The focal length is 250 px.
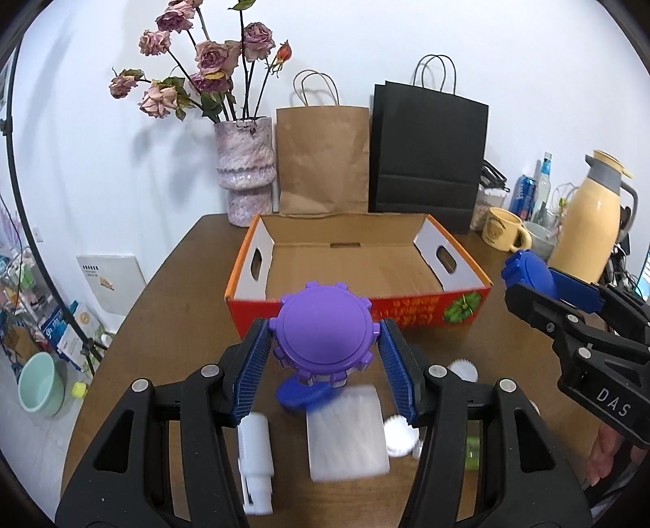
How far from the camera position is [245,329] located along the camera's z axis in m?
0.274

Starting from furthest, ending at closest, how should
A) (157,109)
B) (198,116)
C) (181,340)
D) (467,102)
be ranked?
(198,116)
(467,102)
(157,109)
(181,340)

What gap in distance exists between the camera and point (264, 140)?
0.452m

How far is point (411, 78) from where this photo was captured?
0.453 metres

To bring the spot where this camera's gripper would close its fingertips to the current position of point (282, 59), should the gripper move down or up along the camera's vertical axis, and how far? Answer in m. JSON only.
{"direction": "up", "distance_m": 0.320}

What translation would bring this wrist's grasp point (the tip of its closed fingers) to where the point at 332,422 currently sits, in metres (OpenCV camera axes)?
(0.007, 0.100, 0.042)

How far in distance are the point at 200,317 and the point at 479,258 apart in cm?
53.1

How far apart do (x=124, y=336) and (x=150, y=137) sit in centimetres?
53.2

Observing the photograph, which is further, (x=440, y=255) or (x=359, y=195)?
(x=359, y=195)

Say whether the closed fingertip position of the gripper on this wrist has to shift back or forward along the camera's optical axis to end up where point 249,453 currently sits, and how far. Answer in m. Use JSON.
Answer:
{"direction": "forward", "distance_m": 0.022}

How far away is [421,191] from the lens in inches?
19.78

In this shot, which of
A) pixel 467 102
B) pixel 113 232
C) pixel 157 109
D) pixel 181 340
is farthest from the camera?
pixel 113 232

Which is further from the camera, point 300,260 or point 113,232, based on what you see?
point 113,232

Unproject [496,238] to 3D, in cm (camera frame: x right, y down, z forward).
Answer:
(40.6, -4.6, 48.5)

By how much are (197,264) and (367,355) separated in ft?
1.313

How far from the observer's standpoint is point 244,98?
1.553 ft

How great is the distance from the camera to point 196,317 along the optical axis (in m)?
0.311

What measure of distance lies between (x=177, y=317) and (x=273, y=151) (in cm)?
38.3

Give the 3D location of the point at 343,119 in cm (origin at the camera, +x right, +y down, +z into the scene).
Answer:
(4.2, -29.2, 47.0)

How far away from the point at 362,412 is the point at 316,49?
649mm

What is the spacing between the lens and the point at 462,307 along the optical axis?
0.285 m

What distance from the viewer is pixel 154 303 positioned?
0.325 metres

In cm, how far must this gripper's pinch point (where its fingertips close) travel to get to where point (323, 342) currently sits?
2.3

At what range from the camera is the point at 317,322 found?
113 mm

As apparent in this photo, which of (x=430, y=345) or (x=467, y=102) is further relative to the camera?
(x=467, y=102)

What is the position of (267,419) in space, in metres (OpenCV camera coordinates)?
(-0.052, 0.147, 0.189)

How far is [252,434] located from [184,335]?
17.6cm
